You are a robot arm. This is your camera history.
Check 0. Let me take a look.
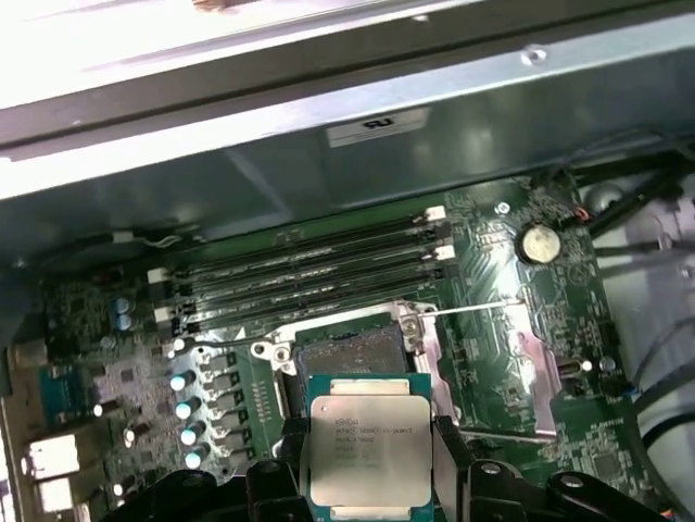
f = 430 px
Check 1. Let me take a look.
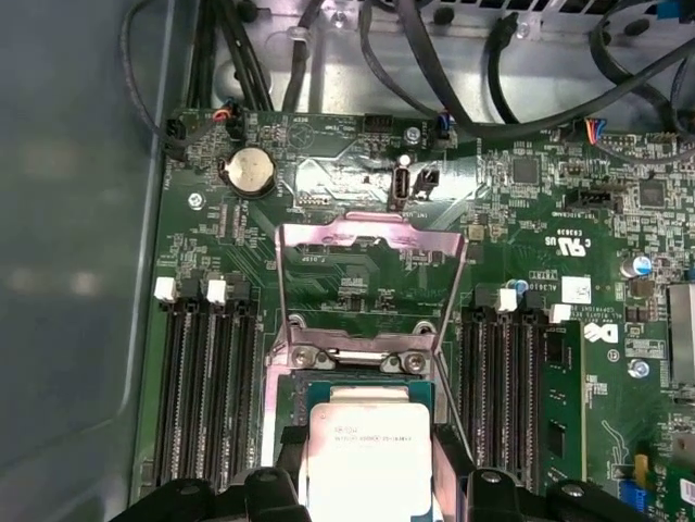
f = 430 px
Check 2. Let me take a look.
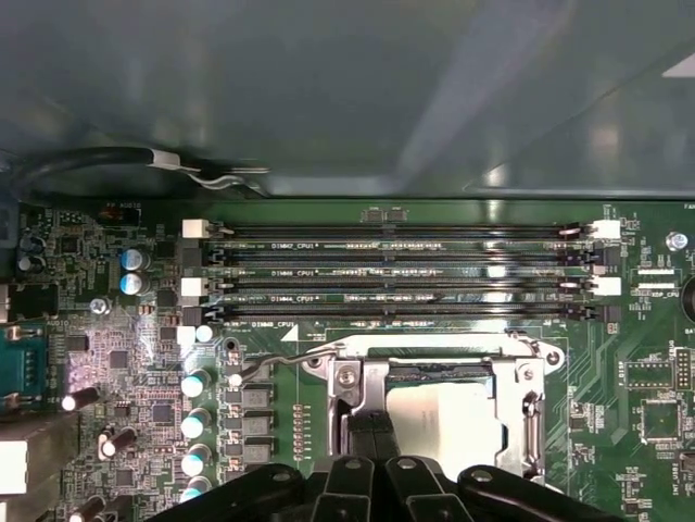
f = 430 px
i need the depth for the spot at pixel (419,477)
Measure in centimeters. 10.3cm
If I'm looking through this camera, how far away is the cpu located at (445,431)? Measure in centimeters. 16.4cm
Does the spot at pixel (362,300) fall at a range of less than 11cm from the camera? No
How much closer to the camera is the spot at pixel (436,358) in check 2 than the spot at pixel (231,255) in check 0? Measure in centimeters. 7.0cm
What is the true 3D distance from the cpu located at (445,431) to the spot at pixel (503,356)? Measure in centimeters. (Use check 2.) 3.6cm
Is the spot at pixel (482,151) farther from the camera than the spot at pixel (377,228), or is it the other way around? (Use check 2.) The spot at pixel (377,228)
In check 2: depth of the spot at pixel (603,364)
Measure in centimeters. 17.1cm
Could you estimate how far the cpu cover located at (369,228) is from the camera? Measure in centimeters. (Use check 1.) 13.6cm
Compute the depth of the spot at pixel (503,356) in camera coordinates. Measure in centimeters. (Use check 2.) 16.6cm
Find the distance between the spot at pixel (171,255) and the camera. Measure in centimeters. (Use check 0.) 23.7cm
